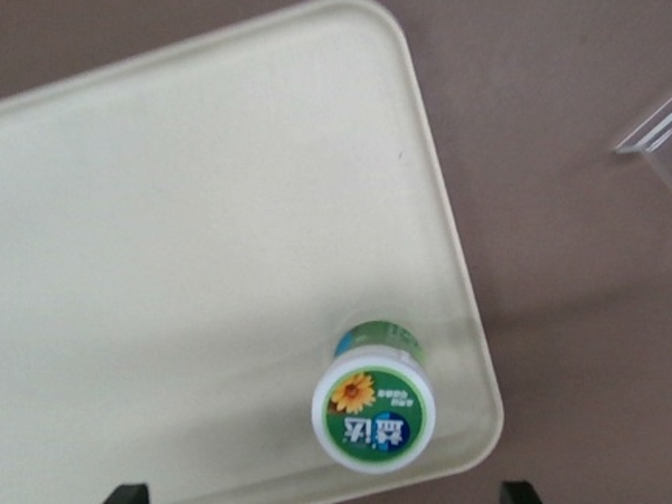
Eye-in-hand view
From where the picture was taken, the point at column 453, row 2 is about 320 millimeters away.
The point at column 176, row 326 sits 349 millimeters from the camera.
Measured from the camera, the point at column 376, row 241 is 333 millimeters away.
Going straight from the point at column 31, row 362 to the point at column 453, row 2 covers 316 millimeters.
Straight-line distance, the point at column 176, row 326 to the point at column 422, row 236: 151 millimeters.
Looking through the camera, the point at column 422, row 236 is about 330 millimeters away.
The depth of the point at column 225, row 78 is 334 millimeters.
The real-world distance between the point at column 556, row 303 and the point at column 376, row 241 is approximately 107 millimeters.
